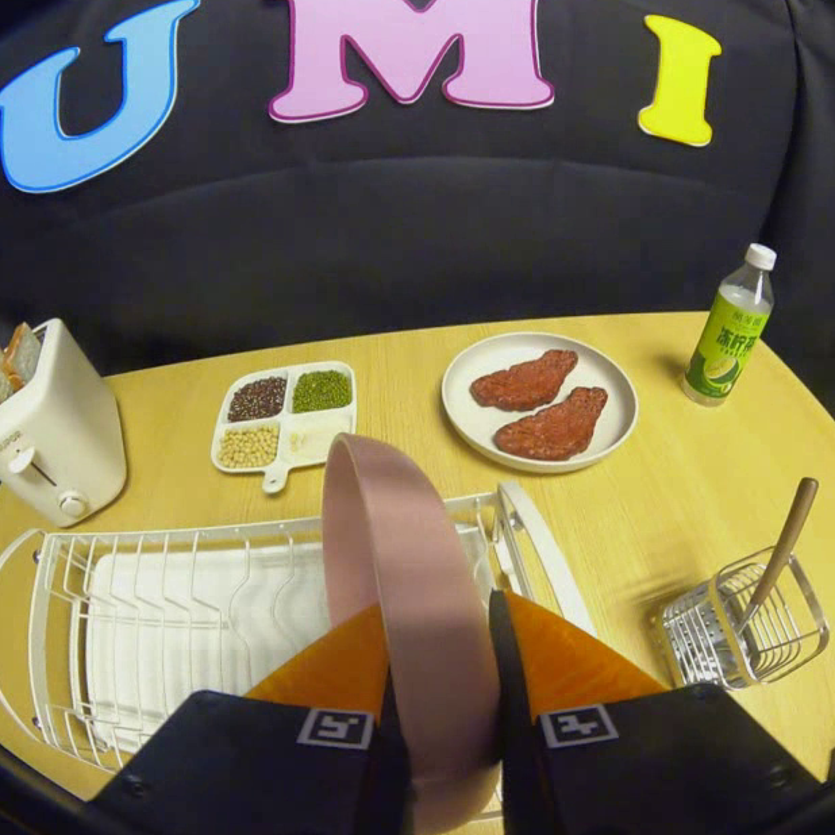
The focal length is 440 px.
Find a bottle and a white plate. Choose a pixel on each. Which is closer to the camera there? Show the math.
Bottle: pixel (743, 304), depth ≈ 34.7 cm
White plate: pixel (491, 356), depth ≈ 48.3 cm
Depths: 34.7 < 48.3
Closer: bottle
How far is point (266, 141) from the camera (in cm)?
36.5
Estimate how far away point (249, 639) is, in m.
0.271
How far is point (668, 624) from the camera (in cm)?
25.8
